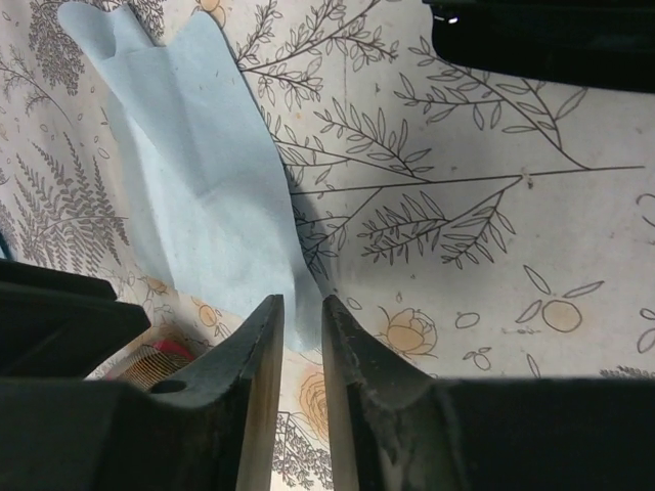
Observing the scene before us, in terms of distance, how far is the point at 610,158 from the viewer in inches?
4.06

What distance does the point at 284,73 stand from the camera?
14.4 centimetres

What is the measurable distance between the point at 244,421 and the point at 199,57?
0.135m

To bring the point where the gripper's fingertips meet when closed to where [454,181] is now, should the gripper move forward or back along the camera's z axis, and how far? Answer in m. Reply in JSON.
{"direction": "back", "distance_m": 0.024}

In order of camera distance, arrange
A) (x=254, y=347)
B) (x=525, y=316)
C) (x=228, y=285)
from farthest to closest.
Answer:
(x=228, y=285), (x=525, y=316), (x=254, y=347)

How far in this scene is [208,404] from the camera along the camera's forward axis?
6.0 cm

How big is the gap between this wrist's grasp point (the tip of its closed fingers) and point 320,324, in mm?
24

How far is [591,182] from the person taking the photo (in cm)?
10.7

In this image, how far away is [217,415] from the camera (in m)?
0.060

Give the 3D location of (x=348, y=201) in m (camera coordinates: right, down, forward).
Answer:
(0.007, -0.015, 0.146)

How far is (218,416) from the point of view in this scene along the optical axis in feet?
0.201

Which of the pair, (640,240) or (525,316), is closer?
(640,240)

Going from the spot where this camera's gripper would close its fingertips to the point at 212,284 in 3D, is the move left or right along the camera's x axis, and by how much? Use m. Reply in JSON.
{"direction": "left", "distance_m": 0.044}

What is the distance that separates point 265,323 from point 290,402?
9.5 centimetres

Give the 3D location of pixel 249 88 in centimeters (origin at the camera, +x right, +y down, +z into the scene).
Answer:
(-2.8, -5.5, 15.4)

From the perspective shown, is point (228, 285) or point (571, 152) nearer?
point (571, 152)

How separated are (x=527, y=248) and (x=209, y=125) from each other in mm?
121

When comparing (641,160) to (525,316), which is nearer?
(641,160)

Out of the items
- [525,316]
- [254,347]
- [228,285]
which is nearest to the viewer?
[254,347]

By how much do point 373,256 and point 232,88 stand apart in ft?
0.257

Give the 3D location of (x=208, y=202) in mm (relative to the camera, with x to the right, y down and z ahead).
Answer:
(-49, -18, 181)

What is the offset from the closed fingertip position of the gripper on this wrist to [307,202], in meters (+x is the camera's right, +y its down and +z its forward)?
(0.002, -0.035, 0.006)

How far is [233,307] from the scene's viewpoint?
197 millimetres

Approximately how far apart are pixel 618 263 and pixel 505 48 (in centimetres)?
5.7

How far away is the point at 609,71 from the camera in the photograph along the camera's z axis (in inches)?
3.74

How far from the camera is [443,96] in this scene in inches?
4.68

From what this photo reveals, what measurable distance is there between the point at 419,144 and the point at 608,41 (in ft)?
0.159
